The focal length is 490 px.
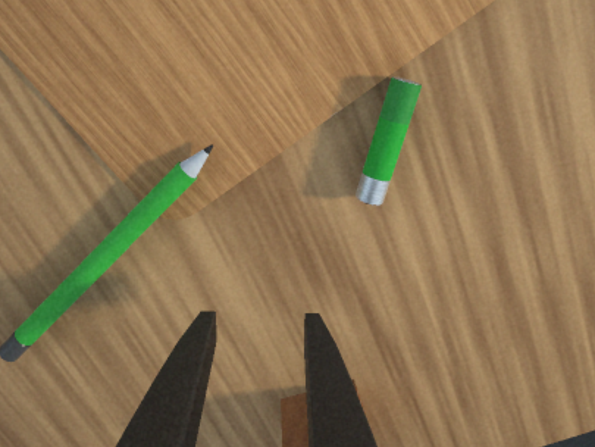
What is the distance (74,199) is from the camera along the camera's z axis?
182 millimetres

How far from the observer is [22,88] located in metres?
0.16

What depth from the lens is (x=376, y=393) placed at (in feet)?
0.76

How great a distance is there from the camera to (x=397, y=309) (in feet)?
0.69

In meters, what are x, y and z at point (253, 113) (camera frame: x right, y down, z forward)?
(-0.016, -0.039, 0.171)

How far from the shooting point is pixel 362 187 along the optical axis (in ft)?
0.58

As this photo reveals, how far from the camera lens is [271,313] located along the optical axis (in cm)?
20.9

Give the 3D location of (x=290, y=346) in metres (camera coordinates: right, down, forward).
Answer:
(-0.003, 0.053, 0.216)

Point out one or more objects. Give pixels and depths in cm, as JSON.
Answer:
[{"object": "pen", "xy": [103, 255], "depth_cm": 18.1}, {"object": "battery", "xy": [388, 140], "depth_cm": 16.8}]

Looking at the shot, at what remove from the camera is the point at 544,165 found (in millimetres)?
188

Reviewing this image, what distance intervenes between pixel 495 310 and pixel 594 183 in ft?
0.21

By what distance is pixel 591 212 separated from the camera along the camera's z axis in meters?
0.20
